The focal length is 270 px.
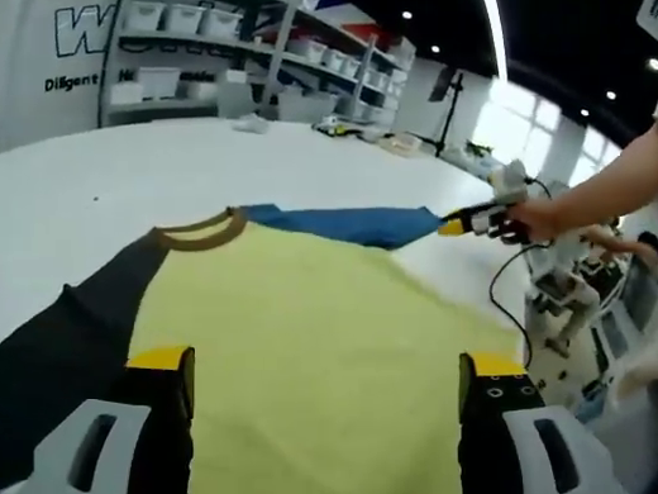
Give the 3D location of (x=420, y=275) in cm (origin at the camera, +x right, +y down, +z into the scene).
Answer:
(13.0, 4.1, 36.5)

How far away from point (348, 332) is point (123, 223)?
30.8 centimetres

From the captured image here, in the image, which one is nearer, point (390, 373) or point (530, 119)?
point (390, 373)

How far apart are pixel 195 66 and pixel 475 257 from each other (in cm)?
284.9

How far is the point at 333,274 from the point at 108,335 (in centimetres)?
24.7

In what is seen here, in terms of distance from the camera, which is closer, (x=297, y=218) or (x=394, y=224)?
(x=297, y=218)

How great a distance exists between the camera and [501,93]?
4.006 m

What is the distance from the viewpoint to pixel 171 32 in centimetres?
119.5

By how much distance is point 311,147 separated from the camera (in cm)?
86.2

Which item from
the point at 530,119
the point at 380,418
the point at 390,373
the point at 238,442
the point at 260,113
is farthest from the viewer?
the point at 530,119

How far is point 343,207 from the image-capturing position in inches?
19.57

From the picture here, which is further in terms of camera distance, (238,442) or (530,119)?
(530,119)

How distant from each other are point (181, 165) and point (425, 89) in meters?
5.434

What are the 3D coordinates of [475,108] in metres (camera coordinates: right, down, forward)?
(3.053, -2.817, 4.416)

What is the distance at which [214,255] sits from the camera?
281 millimetres

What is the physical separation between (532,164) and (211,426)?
6.008 metres

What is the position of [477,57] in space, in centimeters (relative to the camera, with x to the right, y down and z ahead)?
(305.8, -376.6, 379.7)

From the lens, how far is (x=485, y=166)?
3.011 metres

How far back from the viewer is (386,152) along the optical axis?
120.2cm

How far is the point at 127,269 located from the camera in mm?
217

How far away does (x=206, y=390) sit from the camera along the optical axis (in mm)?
158

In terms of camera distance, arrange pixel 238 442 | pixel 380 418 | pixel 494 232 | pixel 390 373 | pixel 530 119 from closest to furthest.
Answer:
pixel 238 442
pixel 380 418
pixel 390 373
pixel 494 232
pixel 530 119

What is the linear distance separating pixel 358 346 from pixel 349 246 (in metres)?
0.165
